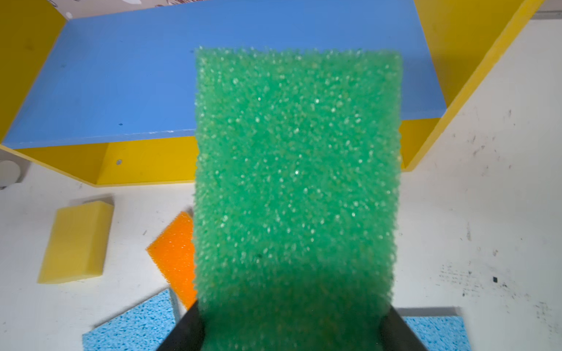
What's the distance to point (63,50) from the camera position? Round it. It's about 35 cm away.
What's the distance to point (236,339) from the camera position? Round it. It's about 8 cm away.
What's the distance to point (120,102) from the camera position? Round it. It's about 29 cm away.
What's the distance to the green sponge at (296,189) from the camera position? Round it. It's about 8 cm away.
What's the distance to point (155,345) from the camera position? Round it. It's about 32 cm away.
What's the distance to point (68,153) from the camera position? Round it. It's about 38 cm away.
